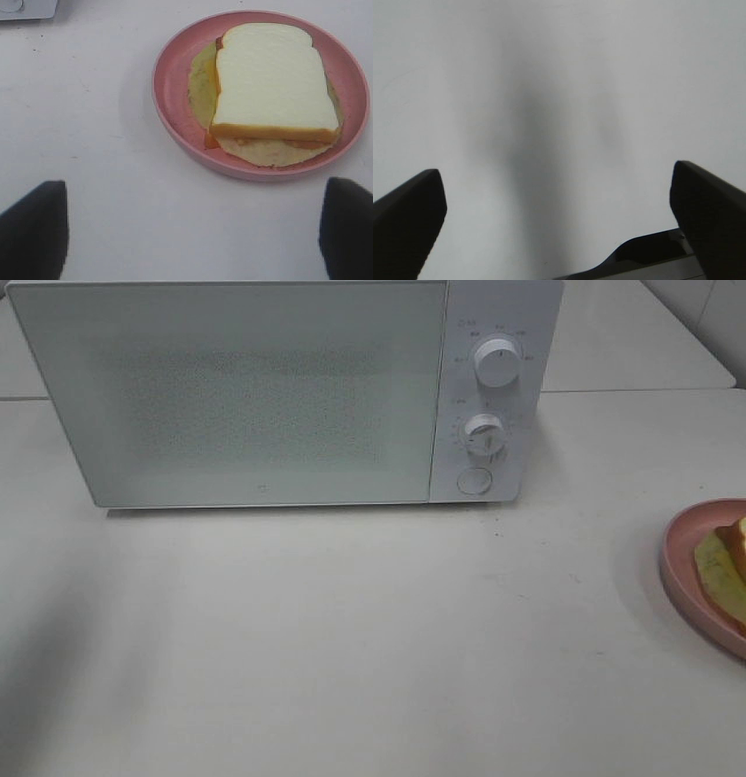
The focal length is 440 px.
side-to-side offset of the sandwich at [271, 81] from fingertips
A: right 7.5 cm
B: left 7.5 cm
A

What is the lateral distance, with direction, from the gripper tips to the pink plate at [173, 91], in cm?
Left 1.5 cm

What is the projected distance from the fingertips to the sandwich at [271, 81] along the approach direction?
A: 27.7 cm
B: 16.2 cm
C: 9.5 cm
A

